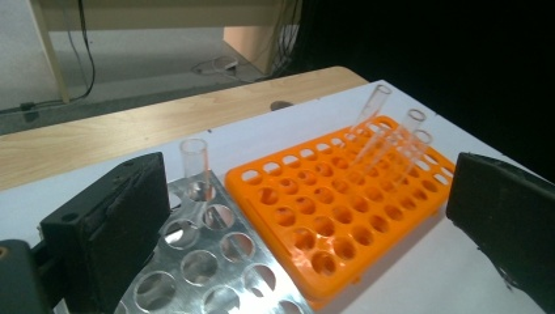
**The point at (287, 234) is it farther from camera than the point at (466, 298)? True or false?**
false

**How far off is the point at (26, 140) from the point at (287, 234)? A rough figure will do.**
30 centimeters

**Which is closest to the camera between the point at (427, 59) and the point at (351, 148)?**
the point at (351, 148)

**Could you check if the point at (340, 37) is closer to the camera than 200 centimeters? True or false?**
true

**Check whether the distance from the camera to the point at (516, 132) exceeds 220 centimeters. True or false?**
false

